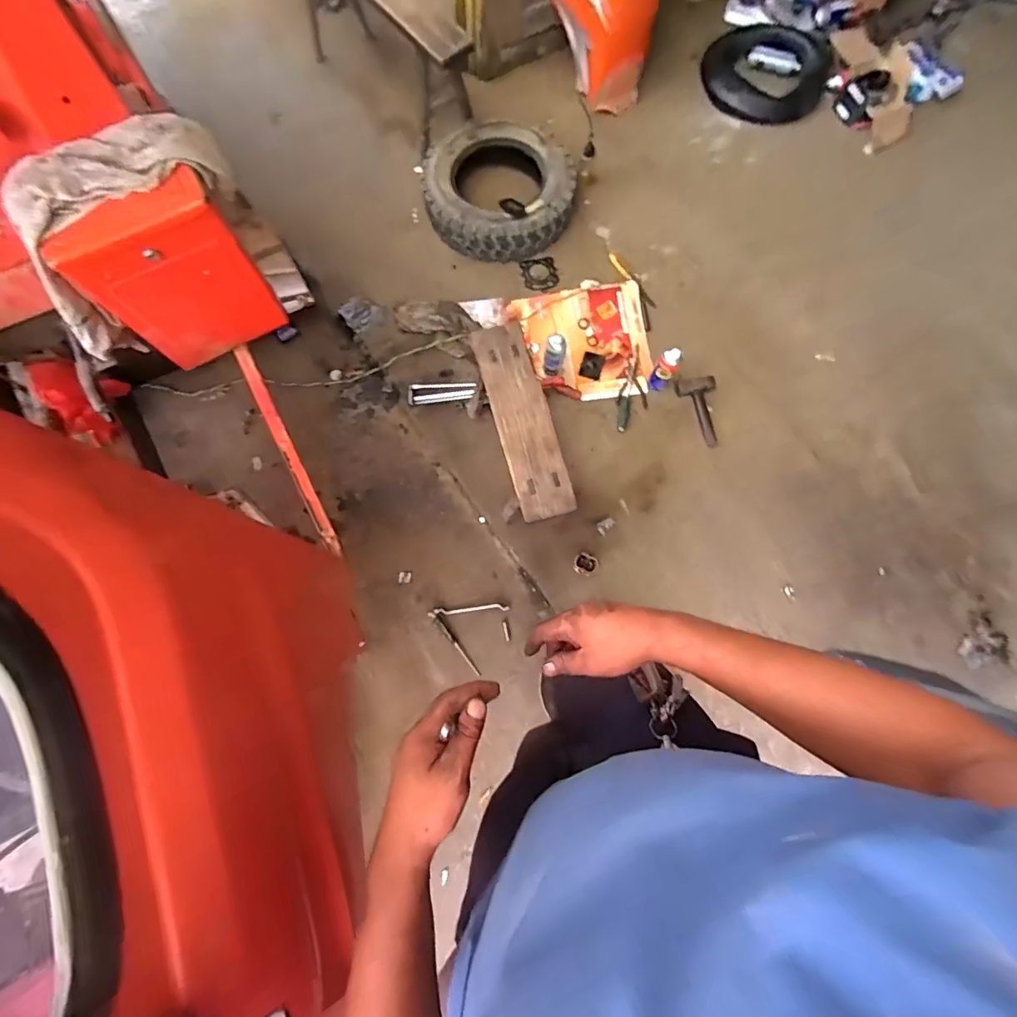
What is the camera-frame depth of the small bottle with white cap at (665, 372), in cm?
148.3
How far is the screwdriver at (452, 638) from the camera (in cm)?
136.4
